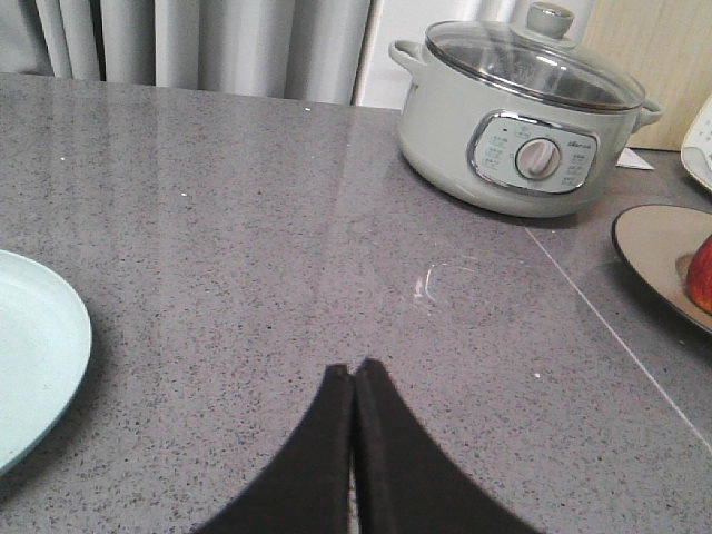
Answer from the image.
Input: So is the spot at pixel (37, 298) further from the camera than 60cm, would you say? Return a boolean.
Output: False
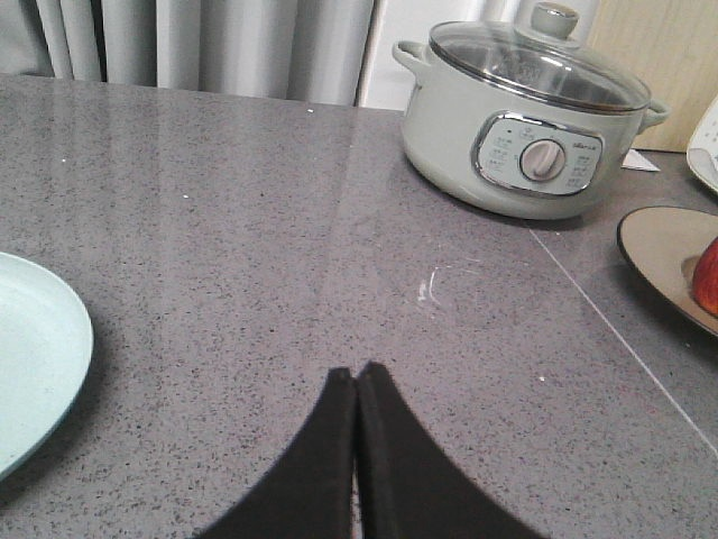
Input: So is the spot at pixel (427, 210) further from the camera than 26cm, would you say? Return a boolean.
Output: True
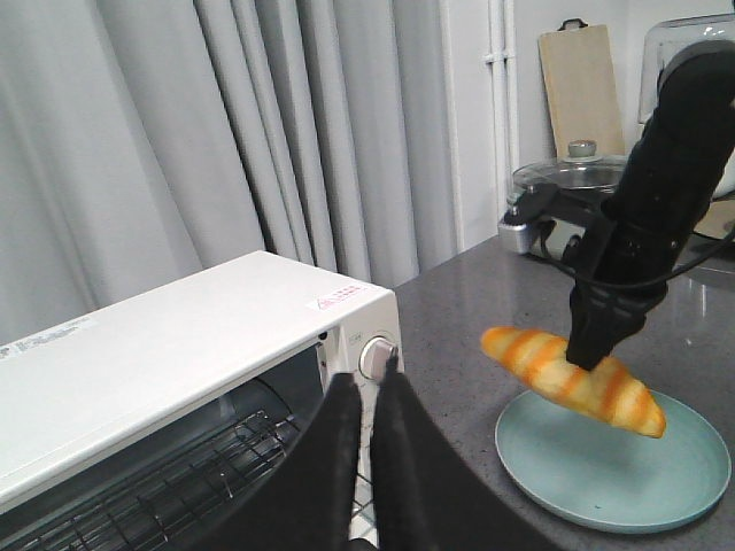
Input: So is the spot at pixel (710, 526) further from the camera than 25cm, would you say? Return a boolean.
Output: True
